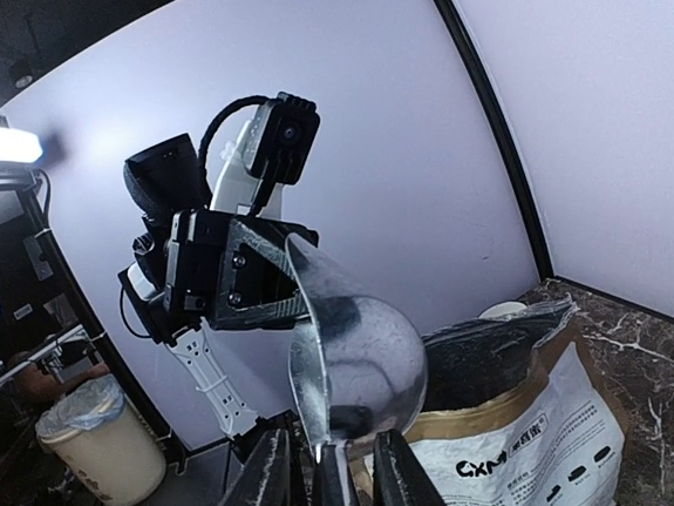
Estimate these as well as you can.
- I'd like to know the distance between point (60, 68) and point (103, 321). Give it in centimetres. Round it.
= 55
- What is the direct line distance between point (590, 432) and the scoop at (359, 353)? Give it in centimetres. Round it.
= 30
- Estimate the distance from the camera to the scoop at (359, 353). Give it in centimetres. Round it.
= 11
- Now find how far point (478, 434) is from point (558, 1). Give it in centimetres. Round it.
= 67
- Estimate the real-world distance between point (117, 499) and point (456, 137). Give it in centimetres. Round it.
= 112
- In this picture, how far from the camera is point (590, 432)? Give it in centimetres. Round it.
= 28
